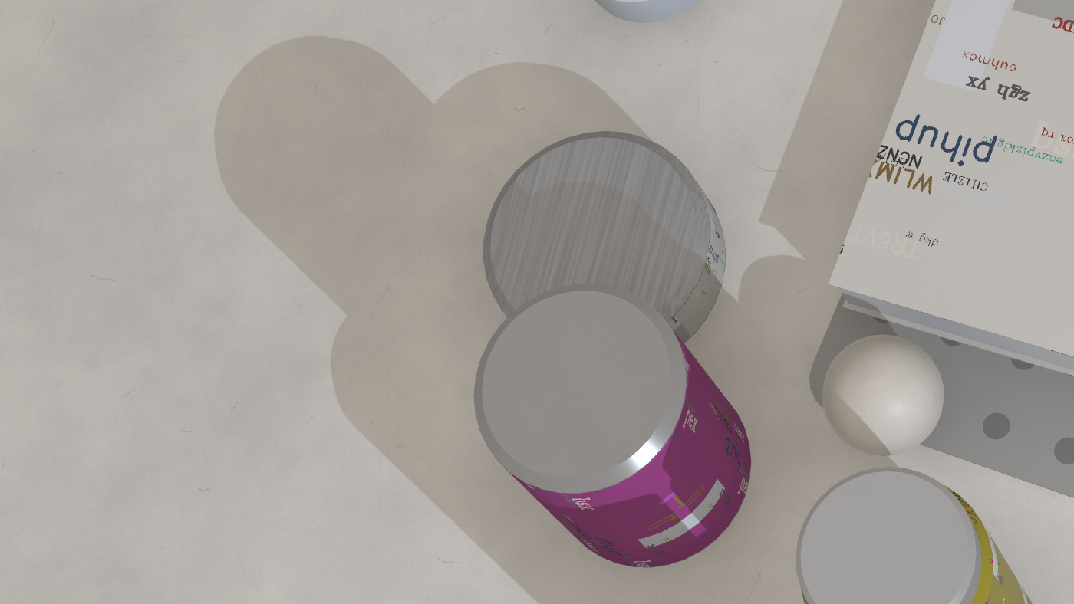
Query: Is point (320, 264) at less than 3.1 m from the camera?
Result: Yep.
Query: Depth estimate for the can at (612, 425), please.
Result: 1.25 m.
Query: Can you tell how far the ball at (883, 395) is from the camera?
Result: 1.30 m.
